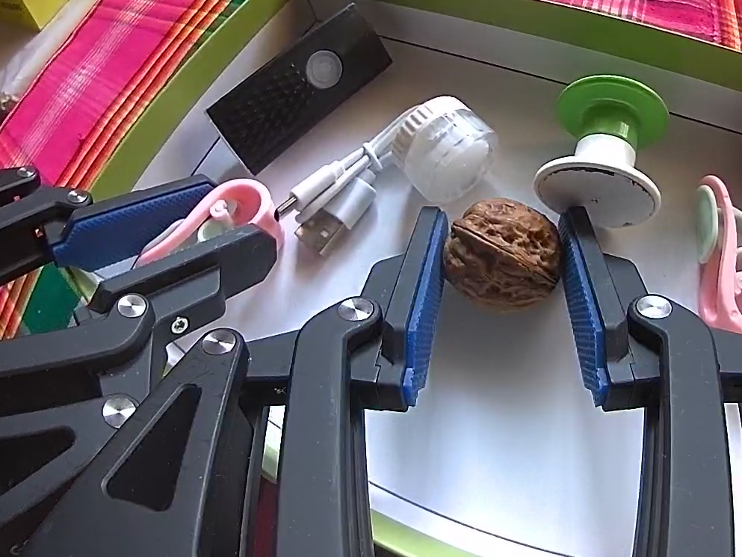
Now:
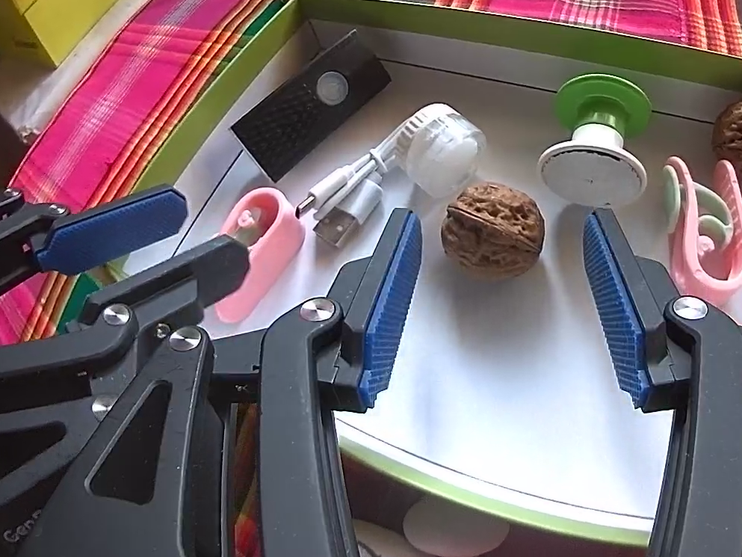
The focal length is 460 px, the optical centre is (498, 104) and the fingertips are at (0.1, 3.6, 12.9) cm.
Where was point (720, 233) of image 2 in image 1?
out of view
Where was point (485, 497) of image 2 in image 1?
[469, 554]
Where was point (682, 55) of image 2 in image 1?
[717, 56]
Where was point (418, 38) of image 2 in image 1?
[423, 15]
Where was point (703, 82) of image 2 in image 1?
out of view
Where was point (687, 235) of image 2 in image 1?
[724, 269]
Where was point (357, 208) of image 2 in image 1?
[346, 211]
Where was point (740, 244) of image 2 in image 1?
out of view
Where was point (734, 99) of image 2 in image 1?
out of view
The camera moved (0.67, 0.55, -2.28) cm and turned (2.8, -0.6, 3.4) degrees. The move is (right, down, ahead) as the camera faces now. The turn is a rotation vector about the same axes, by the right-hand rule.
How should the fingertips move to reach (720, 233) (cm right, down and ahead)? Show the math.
In image 1: out of view, so can't triangulate
Depth ≈ 12.4 cm
Right of the camera ≈ 6.7 cm
Down from the camera ≈ 3.9 cm
From the fingertips = (right, down, depth) − fingertips = (6.7, 3.9, 12.4) − (0.1, 3.6, 12.9) = (6.6, 0.3, -0.5) cm
Is that point where the fingertips would close? no
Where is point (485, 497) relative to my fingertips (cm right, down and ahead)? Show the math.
In image 1: (469, 554)
Lens distortion: too large to triangulate
Depth ≈ 7.3 cm
Right of the camera ≈ -0.3 cm
Down from the camera ≈ 8.6 cm
From the fingertips = (right, down, depth) − fingertips = (-0.3, 8.6, 7.3) − (0.1, 3.6, 12.9) = (-0.4, 5.0, -5.6) cm
Is that point where the fingertips would close? no
